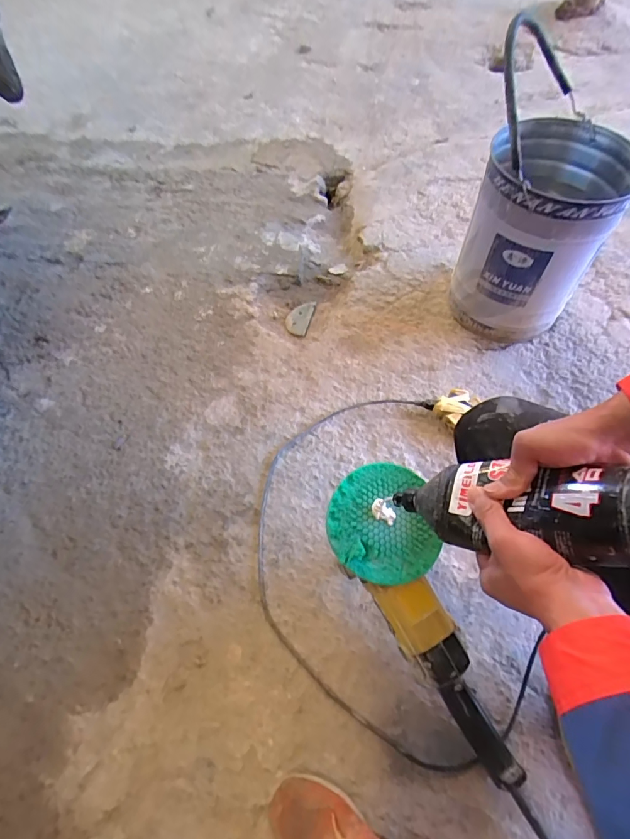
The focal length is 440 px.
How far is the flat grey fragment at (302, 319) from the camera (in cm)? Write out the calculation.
Edges: (311, 301), (297, 337)
Actual size: about 9.6 cm
Size in the image = sqrt((311 - 297)^2 + (337 - 301)^2) = 39 px
Distance from the camera = focal length * actual size / size in the image = 440 * 9.6 / 39 = 108.3 cm
